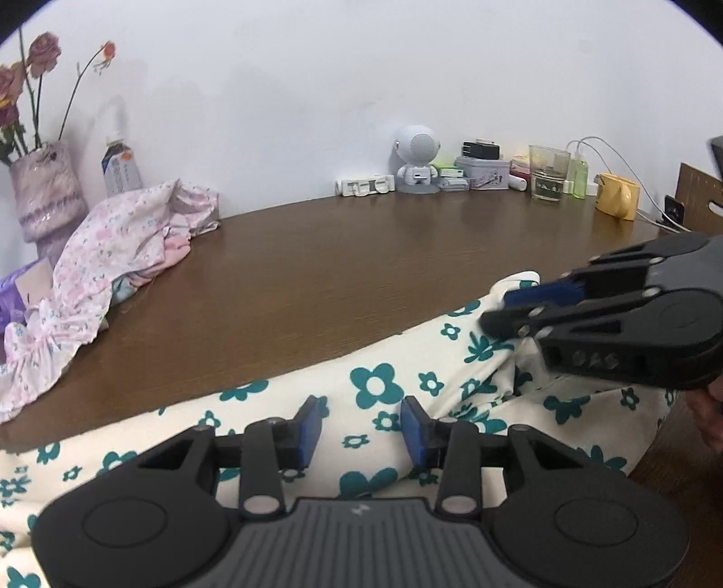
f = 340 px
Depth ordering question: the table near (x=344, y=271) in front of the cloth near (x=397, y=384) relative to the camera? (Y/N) N
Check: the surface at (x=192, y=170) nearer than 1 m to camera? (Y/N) Y
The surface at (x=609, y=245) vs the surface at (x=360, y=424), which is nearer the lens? surface at (x=360, y=424)
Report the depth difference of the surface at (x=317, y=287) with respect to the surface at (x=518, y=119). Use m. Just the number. -0.320
